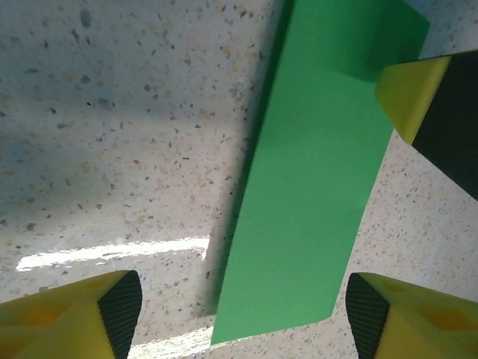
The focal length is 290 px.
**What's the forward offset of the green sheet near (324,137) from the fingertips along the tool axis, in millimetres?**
88 millimetres

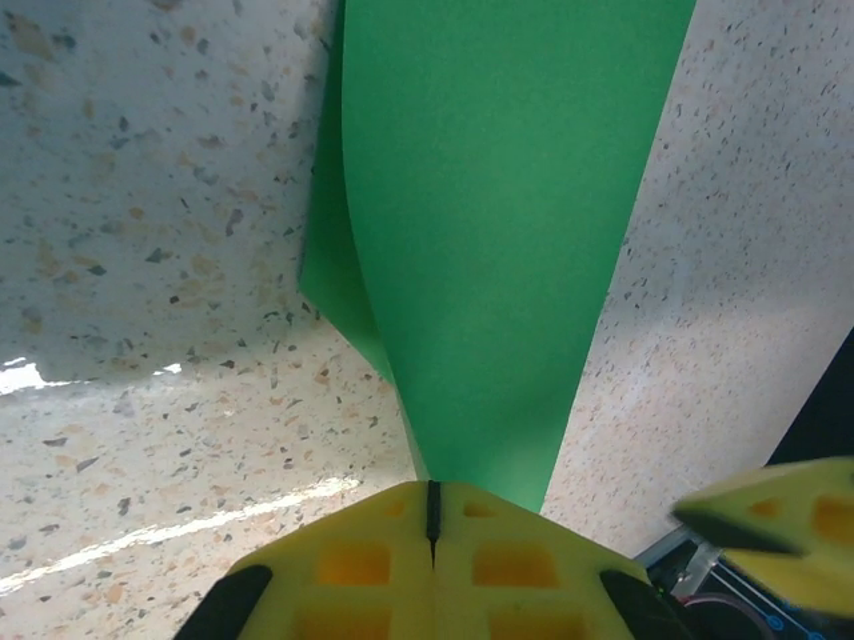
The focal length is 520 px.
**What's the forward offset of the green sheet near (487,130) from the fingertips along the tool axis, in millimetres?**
49 millimetres

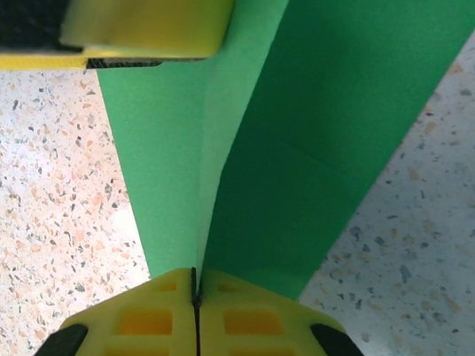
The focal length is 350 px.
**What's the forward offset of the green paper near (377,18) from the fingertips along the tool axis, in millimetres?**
21 millimetres

